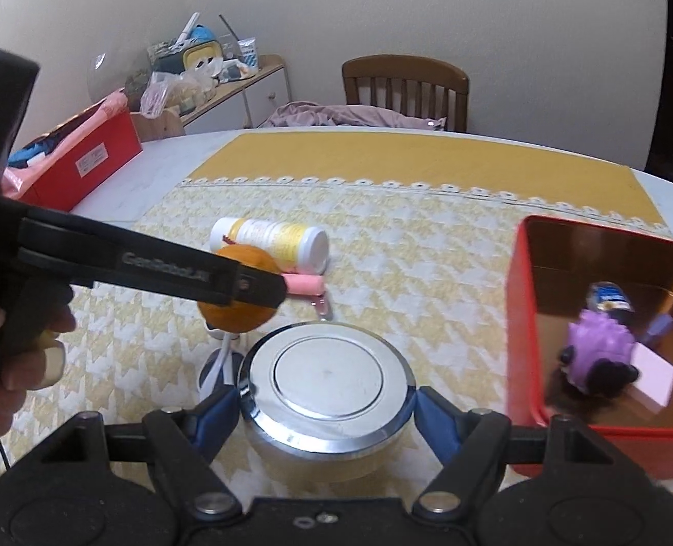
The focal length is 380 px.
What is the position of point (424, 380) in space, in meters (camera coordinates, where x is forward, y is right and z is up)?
(0.250, 0.060, -0.073)

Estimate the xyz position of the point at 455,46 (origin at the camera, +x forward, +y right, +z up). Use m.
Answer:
(1.005, 0.370, 0.714)

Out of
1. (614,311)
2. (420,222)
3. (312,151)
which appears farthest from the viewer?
(312,151)

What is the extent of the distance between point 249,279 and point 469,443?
0.419 ft

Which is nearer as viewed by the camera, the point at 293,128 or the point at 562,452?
the point at 562,452

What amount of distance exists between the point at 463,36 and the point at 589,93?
444 mm

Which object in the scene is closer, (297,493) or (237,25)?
(297,493)

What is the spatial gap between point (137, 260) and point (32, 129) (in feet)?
2.88

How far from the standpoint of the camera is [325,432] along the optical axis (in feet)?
0.37

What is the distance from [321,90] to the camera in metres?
1.24

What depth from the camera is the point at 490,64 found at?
100.4 cm

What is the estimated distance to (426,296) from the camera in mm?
311

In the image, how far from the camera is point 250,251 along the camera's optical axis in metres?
0.22

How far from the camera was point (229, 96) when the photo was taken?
3.037 ft

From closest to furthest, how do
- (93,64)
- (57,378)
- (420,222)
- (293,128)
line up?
(57,378)
(420,222)
(293,128)
(93,64)

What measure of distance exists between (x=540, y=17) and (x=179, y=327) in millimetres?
1241

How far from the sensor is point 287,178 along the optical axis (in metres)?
0.50

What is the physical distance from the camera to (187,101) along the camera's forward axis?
2.662ft

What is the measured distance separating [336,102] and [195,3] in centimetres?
66.8

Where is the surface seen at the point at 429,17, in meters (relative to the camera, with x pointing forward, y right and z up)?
(0.967, 0.286, 0.796)

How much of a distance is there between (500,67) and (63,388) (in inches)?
51.11

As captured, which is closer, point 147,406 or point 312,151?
point 147,406

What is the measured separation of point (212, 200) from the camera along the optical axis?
0.49 m
